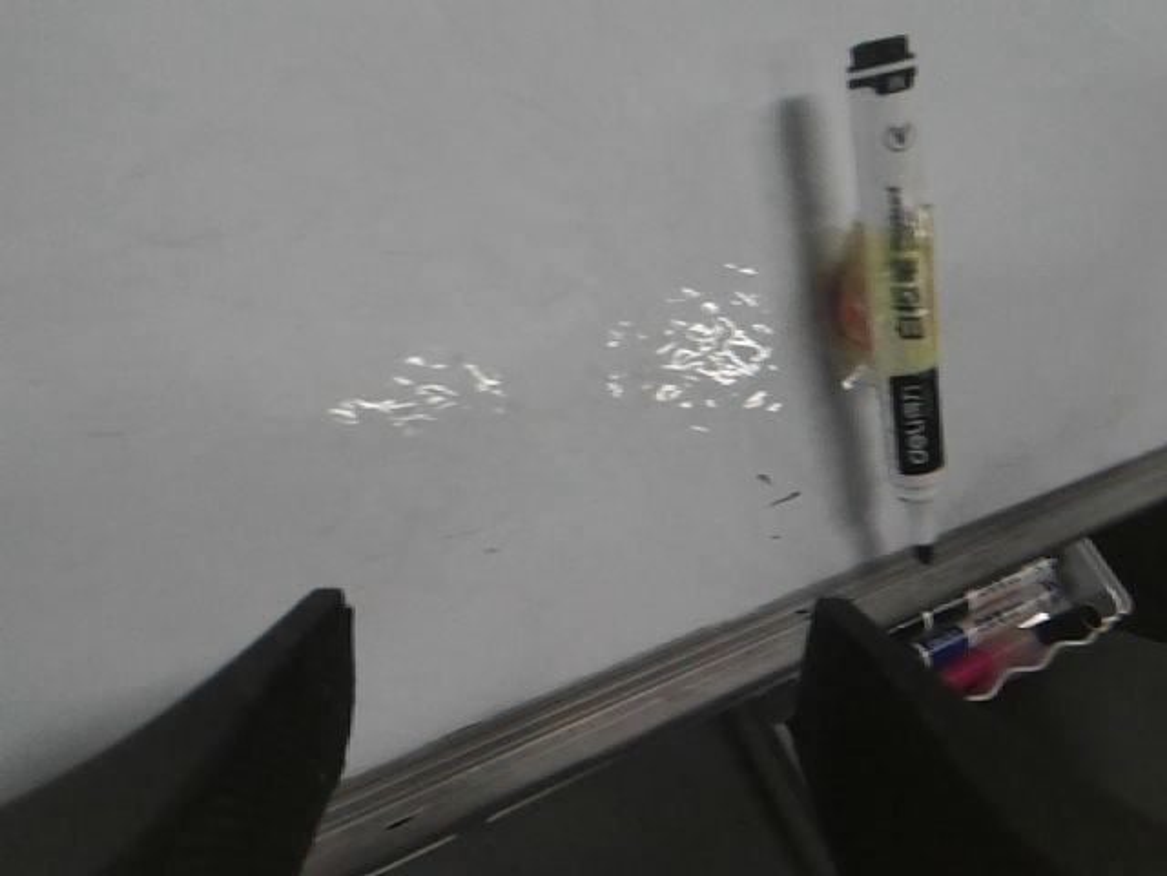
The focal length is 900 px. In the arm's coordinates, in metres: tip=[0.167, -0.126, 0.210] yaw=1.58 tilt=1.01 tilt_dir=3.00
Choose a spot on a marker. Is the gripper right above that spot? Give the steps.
Marker: pixel (881, 77)
Spot straight below the gripper: (442, 830)
Gap right in the image ≈ 0.066 m
Gap up in the image ≈ 0.139 m
Image right, in the arm's axes = (cos(yaw), sin(yaw)) = (cos(1.58), sin(1.58)) = (-0.009, 1.000)
Image up, in the arm's axes = (-sin(yaw), cos(yaw)) = (-1.000, -0.009)
Move = gap right * image right + gap up * image up = 0.066 * (-0.009, 1.000) + 0.139 * (-1.000, -0.009) = (-0.140, 0.065) m
Target = tip + move = (0.167, -0.126) + (-0.140, 0.065) = (0.027, -0.061) m
Length of the move = sqrt((-0.140)^2 + 0.065^2) = 0.154 m
Lined up (within 0.02 m)? 0.154 >= 0.02, so no
